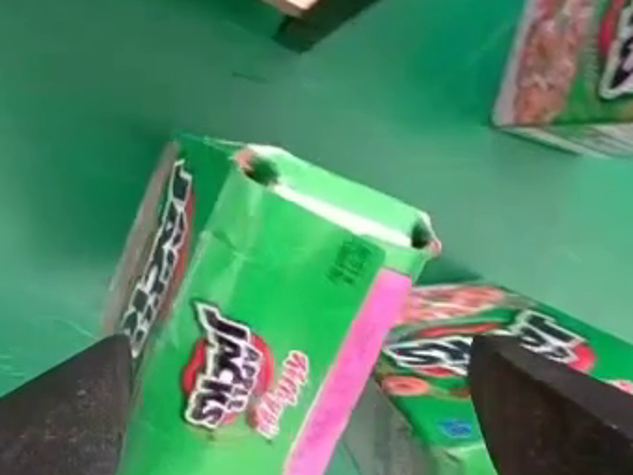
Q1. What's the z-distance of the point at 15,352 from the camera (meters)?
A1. 0.220 meters

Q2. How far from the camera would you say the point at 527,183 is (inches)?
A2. 9.7 inches

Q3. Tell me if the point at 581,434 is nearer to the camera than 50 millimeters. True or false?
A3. false

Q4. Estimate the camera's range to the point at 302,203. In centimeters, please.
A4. 10.9 centimeters

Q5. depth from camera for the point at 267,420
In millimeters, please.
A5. 115 millimeters

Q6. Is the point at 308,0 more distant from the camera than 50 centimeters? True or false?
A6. false

